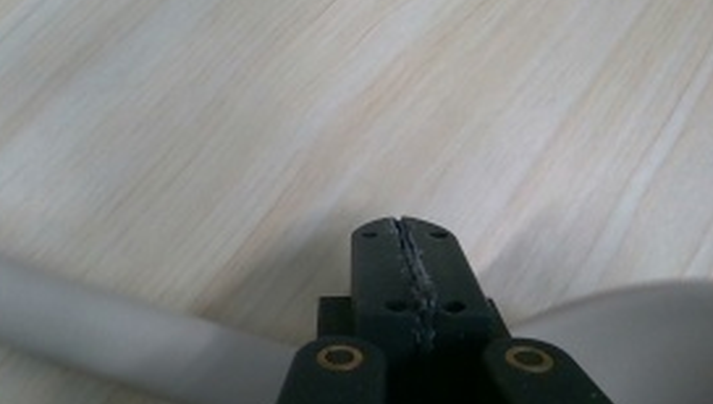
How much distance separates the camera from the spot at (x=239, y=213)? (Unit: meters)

Depth: 0.114 meters.

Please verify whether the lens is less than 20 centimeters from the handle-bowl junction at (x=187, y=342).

yep

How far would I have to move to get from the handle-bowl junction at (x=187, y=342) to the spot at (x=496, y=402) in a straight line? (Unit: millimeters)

About 61 millimeters, straight-line.

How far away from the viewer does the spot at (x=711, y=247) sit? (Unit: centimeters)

Somewhere near 14.0 centimeters.

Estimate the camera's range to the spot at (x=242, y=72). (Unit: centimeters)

11.9 centimeters or so.

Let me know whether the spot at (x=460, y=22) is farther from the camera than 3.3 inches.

yep

